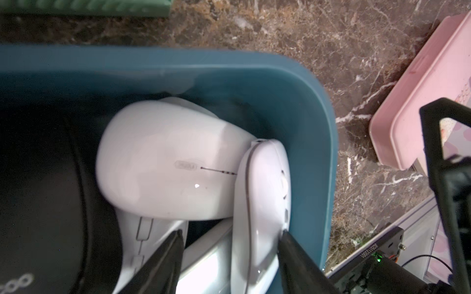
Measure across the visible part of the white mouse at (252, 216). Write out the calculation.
Actual size ≈ 3.1 cm
Endpoints: (233, 215), (289, 219)
Size in pixels = √((289 − 233)² + (219 − 215)²) = 56 px
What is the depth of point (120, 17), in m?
0.090
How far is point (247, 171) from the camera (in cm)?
8.1
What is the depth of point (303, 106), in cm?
8.7
